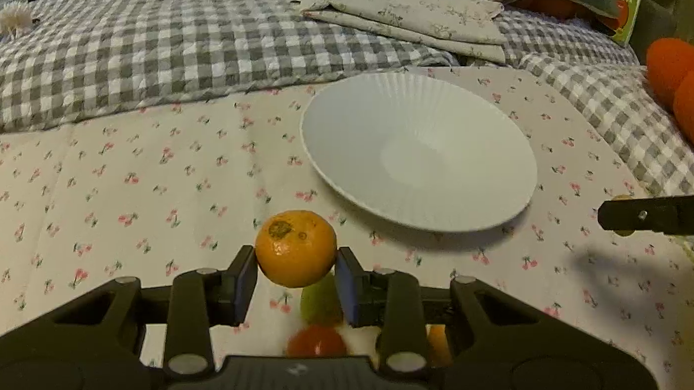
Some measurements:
With x increasing rightward, is the step dx from the cherry-print cloth at column 158, row 193 to the image centre positive? yes
Which way should the camera pan to bring the cherry-print cloth at column 158, row 193 to the middle of the frame: left or right? left
